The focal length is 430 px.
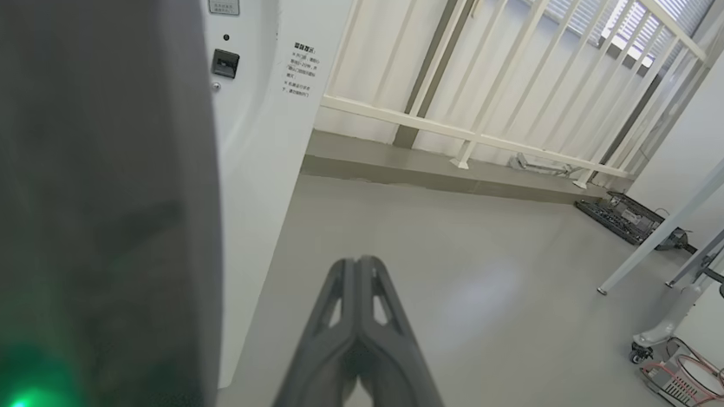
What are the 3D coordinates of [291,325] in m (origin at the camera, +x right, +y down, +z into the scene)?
(-0.124, 0.216, 0.767)

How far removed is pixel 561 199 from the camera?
6.318ft

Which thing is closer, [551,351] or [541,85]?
[551,351]

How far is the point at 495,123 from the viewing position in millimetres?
1584

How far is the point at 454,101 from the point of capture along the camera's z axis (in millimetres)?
1457

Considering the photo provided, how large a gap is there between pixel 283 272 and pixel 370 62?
2.492ft

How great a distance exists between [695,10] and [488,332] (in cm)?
192.4

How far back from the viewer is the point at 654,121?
2.028 metres

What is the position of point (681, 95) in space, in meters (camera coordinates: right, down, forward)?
(1.527, -0.514, 1.999)

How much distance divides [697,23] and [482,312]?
193.5 cm

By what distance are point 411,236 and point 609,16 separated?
1.092 metres

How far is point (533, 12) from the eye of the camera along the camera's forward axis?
4.335ft

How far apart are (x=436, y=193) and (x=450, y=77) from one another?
40.7 cm

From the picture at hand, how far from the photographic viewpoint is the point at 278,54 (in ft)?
1.168

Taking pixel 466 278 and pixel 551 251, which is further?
pixel 551 251

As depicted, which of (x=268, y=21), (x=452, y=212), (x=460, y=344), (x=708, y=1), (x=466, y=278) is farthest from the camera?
(x=708, y=1)

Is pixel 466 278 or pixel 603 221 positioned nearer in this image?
pixel 466 278

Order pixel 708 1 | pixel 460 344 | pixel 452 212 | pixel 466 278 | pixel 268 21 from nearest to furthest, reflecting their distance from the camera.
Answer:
pixel 268 21 < pixel 460 344 < pixel 466 278 < pixel 452 212 < pixel 708 1

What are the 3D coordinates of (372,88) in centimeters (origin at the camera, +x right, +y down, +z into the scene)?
(3.3, -37.3, 140.3)

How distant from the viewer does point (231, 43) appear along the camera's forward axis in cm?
34.6

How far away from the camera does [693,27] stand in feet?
6.321

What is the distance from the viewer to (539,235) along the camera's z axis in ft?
5.024

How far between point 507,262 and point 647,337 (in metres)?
0.386
